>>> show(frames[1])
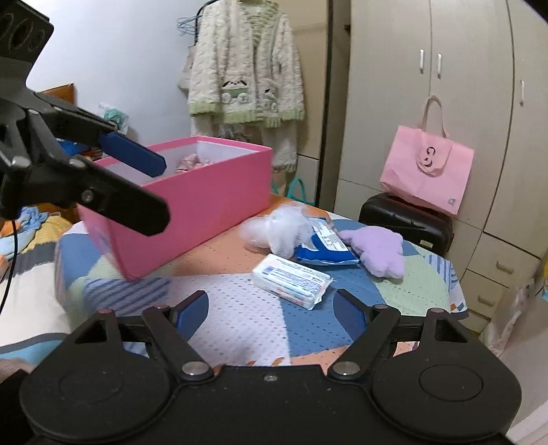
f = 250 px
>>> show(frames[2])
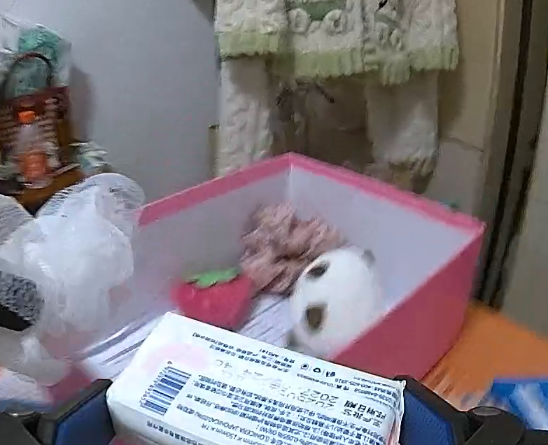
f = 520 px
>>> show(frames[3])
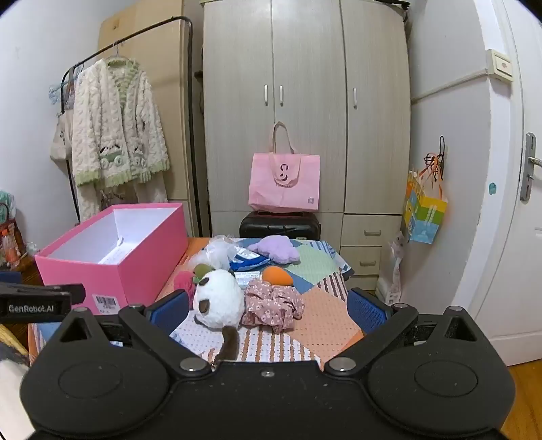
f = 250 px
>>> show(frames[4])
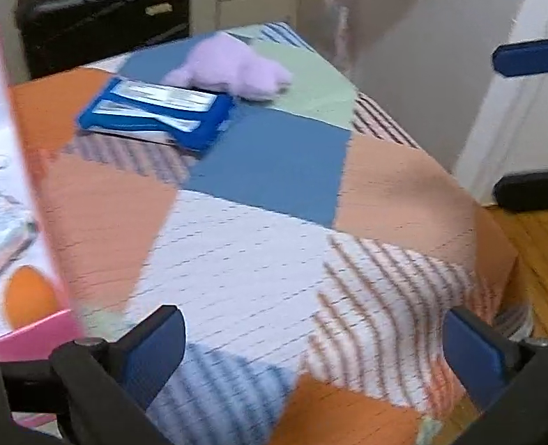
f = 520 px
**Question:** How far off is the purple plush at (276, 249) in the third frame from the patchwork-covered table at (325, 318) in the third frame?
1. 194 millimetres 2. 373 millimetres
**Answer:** 1

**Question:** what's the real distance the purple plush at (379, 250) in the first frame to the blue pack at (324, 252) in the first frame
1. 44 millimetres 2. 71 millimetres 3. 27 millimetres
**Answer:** 2

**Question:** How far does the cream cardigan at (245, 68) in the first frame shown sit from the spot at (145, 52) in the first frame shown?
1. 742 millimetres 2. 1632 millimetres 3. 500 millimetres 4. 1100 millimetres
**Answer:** 1

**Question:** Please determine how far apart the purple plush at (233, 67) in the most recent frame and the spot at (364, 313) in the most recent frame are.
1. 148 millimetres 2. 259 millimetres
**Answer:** 2

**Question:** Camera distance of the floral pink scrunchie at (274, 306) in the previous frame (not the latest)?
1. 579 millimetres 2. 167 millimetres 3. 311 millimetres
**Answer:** 3

